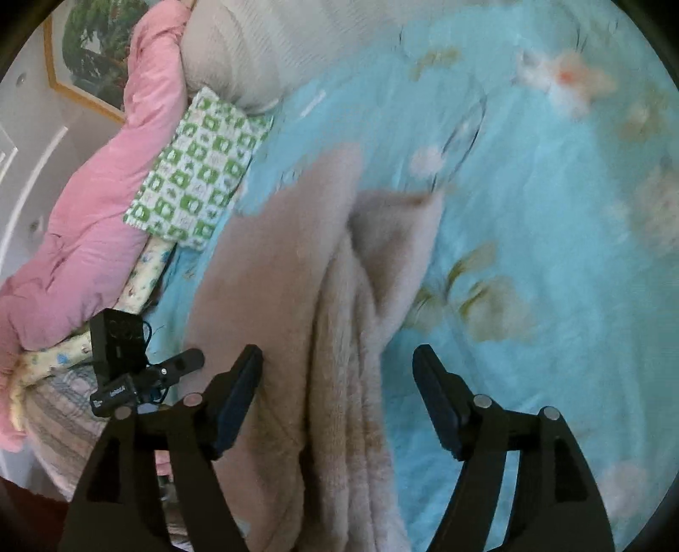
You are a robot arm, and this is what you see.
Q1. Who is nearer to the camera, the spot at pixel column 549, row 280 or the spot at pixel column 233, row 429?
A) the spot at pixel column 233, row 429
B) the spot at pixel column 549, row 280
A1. A

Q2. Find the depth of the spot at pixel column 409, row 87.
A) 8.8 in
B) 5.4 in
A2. A

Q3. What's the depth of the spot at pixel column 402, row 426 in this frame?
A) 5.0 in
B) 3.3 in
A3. A

